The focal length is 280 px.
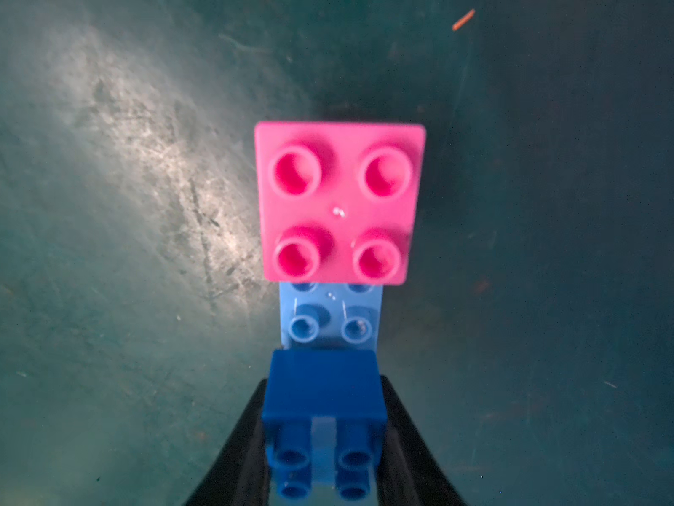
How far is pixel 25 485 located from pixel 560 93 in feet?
0.968

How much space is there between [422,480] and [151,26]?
0.129 metres

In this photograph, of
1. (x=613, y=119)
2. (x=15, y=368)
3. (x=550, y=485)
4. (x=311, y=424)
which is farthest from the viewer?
(x=550, y=485)

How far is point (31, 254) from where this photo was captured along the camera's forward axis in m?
0.098

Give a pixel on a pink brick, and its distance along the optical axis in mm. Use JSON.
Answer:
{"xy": [338, 203], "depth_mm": 60}

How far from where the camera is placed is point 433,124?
91 mm

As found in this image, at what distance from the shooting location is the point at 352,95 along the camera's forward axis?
0.283ft

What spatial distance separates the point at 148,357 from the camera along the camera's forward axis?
0.118 metres

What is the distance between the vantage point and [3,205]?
91 millimetres

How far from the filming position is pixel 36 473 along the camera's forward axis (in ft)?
0.466

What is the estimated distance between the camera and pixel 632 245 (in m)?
0.111

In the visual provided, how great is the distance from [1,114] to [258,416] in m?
0.118

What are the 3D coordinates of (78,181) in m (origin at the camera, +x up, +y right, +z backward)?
(0.023, -0.088, -0.089)

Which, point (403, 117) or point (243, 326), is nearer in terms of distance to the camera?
point (403, 117)

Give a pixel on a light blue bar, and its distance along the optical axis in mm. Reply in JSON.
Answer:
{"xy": [332, 315], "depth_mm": 85}

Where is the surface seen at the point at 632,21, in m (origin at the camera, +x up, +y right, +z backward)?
(0.061, 0.082, -0.085)

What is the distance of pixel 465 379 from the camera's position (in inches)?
5.16

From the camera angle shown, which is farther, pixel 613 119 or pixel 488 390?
pixel 488 390

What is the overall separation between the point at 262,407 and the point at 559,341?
0.122 metres

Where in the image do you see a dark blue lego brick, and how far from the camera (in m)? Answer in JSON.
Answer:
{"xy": [324, 395], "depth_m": 0.075}
